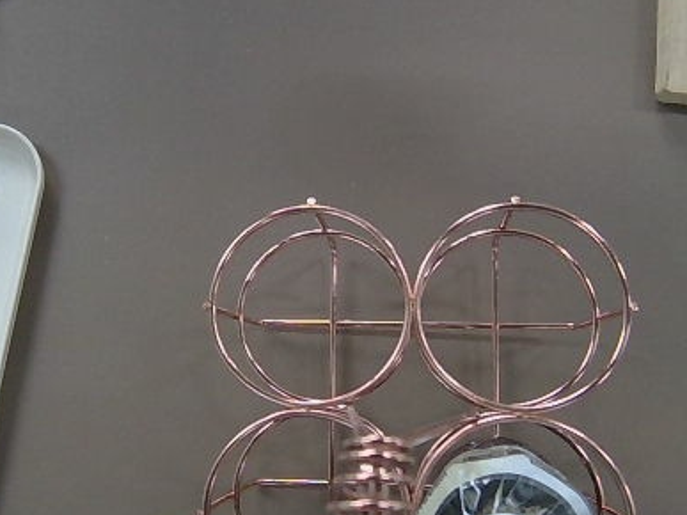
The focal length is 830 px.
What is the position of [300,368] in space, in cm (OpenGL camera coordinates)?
(-2.5, -6.5, -48.1)

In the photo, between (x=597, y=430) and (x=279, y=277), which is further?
(x=279, y=277)

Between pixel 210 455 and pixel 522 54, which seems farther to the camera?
pixel 522 54

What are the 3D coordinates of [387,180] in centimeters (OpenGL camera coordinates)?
(2.7, 4.7, -50.9)

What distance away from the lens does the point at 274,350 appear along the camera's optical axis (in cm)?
48.6

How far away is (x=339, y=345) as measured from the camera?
1.592 feet

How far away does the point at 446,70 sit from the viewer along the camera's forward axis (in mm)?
520

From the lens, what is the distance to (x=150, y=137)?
524mm

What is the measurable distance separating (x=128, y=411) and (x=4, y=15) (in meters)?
0.28

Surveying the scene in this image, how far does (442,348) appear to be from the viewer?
18.75 inches

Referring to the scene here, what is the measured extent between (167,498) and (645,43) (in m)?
0.40

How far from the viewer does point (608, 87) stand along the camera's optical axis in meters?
0.51

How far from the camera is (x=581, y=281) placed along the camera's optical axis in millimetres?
488

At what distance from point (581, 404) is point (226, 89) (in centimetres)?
28.7

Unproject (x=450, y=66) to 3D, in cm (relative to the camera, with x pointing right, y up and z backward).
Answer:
(6.5, 11.8, -52.0)

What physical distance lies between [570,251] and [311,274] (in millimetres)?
152

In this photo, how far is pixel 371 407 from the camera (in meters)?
0.48

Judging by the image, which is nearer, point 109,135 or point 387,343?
point 387,343

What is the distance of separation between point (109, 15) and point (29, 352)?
22.7 centimetres

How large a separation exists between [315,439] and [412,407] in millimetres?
60

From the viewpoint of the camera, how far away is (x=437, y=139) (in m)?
0.51
